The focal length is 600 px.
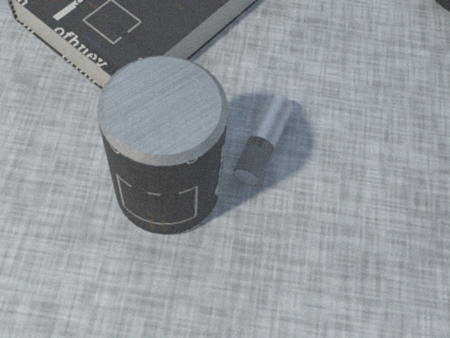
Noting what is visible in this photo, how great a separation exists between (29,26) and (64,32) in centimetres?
5.5

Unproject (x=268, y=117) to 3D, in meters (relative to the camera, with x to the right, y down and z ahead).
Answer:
(0.032, -0.038, 0.442)

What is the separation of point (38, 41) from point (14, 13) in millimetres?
31

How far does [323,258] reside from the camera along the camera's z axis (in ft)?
1.364

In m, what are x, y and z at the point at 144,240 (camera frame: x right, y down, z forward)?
(-0.056, 0.049, 0.414)

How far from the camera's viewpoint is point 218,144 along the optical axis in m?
0.338

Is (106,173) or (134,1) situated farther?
(134,1)

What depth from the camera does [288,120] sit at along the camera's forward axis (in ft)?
1.533

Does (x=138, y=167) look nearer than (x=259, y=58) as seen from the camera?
Yes

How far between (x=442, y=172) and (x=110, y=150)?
258 millimetres

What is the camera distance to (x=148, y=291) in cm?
39.8

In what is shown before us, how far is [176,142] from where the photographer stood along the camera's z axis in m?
0.325

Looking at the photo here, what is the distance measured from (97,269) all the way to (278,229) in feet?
0.418

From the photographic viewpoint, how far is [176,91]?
0.341m

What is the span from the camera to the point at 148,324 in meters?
0.388

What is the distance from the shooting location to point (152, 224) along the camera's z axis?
1.307 feet

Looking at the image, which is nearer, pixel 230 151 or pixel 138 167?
pixel 138 167
